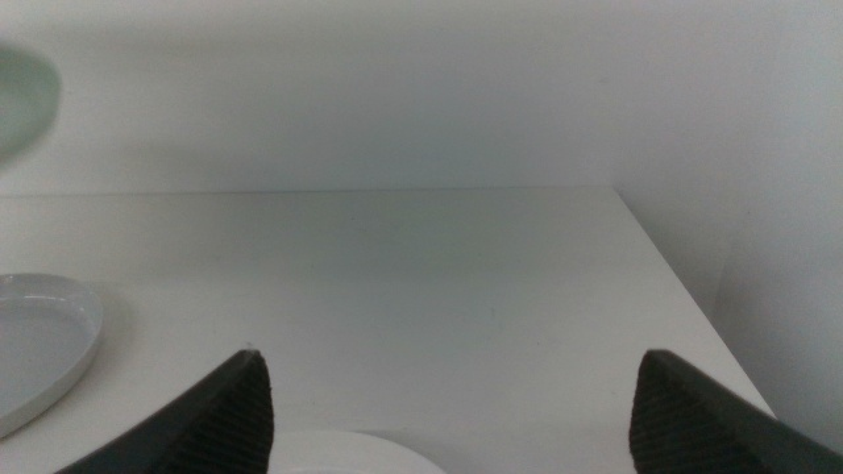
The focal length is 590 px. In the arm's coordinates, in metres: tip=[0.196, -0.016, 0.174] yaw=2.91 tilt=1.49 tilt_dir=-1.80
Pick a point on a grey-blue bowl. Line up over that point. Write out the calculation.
Grey-blue bowl: pixel (33, 344)
Where the gripper would land: below the image
Gap right in the image: about -0.271 m
Gap up in the image: about 0.239 m
Image right, in the arm's axes = (cos(yaw), sin(yaw)) = (cos(2.91), sin(2.91)) = (-0.973, 0.230)
Image up, in the arm's axes = (-sin(yaw), cos(yaw)) = (-0.230, -0.973)
Move = gap right * image right + gap up * image up = -0.271 * (-0.973, 0.230) + 0.239 * (-0.230, -0.973) = (0.209, -0.295) m
Goal = tip + move = (0.196, -0.016) + (0.209, -0.295) = (0.405, -0.311) m
Distance to move = sqrt(0.209^2 + (-0.295)^2) = 0.362 m
Already lined up (within 0.02 m)? 0.362 >= 0.02, so no
